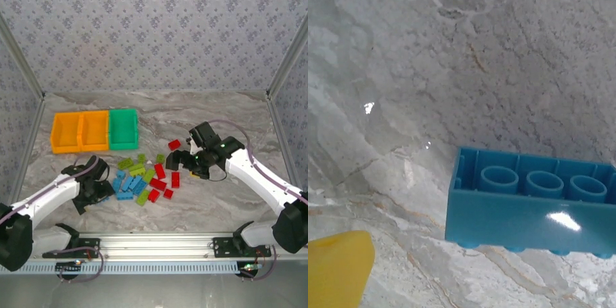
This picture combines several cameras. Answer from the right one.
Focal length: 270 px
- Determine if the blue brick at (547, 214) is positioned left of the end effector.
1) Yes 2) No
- 2
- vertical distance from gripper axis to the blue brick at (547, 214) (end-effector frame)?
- Up: 1.9 centimeters.
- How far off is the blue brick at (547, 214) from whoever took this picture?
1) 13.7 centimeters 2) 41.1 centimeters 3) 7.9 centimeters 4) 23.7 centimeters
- 3
